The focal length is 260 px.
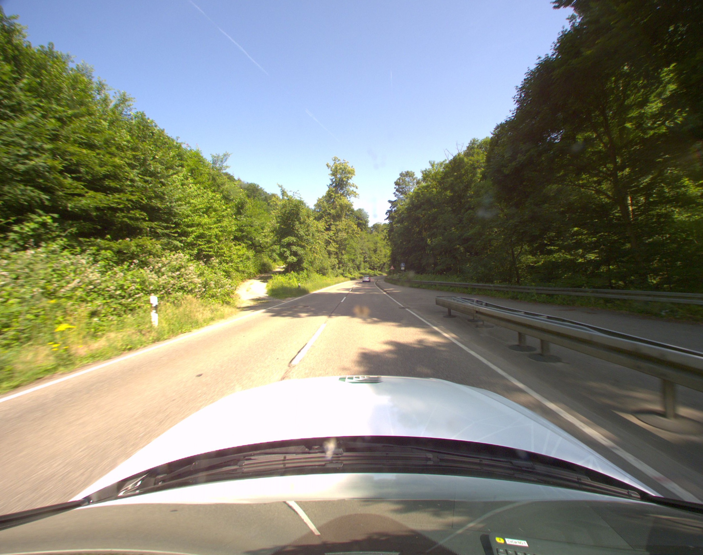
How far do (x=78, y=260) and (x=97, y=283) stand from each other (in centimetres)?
101

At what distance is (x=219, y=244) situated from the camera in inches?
726

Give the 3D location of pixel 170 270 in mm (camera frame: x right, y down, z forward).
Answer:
(-8244, -223, 11662)

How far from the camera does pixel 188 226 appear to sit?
15418 millimetres

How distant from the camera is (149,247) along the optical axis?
11.8 meters

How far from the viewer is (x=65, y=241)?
30.5 feet

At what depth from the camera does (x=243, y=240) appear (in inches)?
1377

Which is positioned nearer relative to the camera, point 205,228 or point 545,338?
point 545,338

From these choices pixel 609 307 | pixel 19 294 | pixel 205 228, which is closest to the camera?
pixel 19 294

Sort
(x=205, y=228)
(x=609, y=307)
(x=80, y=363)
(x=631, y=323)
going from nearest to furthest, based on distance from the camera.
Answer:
(x=80, y=363) < (x=631, y=323) < (x=609, y=307) < (x=205, y=228)

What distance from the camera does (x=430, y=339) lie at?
6368 mm

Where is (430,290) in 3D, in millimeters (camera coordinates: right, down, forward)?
(6663, 1286, 23811)

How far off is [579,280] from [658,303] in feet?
13.7

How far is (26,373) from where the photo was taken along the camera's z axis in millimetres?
4165

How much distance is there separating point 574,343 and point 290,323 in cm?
737

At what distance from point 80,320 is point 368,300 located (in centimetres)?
1328

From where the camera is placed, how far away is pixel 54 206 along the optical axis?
28.5 feet

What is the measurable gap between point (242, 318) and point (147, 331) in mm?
3458

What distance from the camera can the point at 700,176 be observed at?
852cm

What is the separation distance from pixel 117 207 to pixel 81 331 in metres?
6.81

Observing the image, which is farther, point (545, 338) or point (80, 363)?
point (80, 363)

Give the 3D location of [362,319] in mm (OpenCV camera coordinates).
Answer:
(227, 1567, 9480)

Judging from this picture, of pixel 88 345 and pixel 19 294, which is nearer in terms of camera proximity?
pixel 88 345
